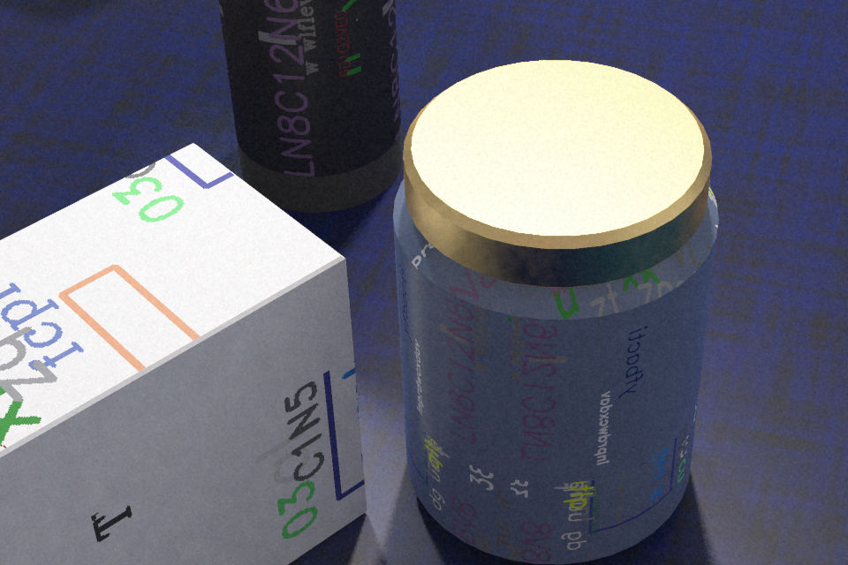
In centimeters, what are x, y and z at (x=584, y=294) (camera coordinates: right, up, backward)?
(3.6, -0.3, -36.2)

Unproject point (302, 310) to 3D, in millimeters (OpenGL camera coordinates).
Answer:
(-28, -6, -379)

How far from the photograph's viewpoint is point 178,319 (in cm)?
36.5

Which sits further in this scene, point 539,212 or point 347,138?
point 347,138

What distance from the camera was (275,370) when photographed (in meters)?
0.383

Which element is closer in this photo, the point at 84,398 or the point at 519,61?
the point at 84,398

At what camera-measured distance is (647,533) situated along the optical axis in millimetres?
424

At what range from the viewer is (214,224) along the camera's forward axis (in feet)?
1.279

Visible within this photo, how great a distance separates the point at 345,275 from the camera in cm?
38.4

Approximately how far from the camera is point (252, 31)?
0.496 metres

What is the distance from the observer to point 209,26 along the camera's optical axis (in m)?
0.623

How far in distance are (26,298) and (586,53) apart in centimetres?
28.9

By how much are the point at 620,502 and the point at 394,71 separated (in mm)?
180

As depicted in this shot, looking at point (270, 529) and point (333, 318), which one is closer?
point (333, 318)

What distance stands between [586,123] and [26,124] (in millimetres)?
268

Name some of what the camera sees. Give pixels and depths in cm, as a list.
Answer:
- jar (553, 306): 36.2 cm

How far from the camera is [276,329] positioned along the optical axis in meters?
0.376

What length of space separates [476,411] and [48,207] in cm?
21.5
